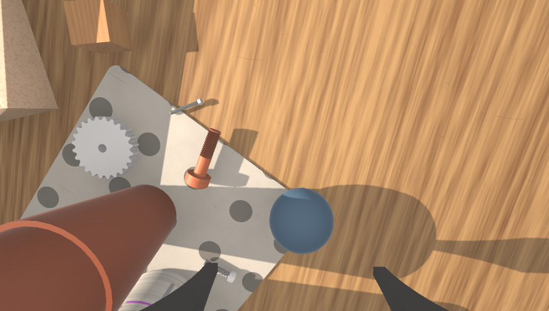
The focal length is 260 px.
> Where is the ball at (301,221) relative to my fingertips, in my own frame, in mm? Don't use digits.
five millimetres right, twenty-five millimetres up, thirteen millimetres forward
> Say the move that gets the fingers lined up with the bolt at (187,106). [mm] Don't use digits.
eighty-two millimetres left, one hundred millimetres up
> How far do the fingertips need to slide left or right to match up with the bolt at (204,161), in mm? Don't use digits.
sixty-eight millimetres left
> would 100 millimetres of forward travel leave the gripper short of pixel (202,83)
(Y/N)
N
> Measured only along the gripper's pointing direction, how far away from the fingertips is the gear at (101,155), in mm? Don't use digits.
fifty-three millimetres
> how far ahead along the gripper direction is the bolt at (187,106)
[mm] Don't use digits.
fifty-seven millimetres
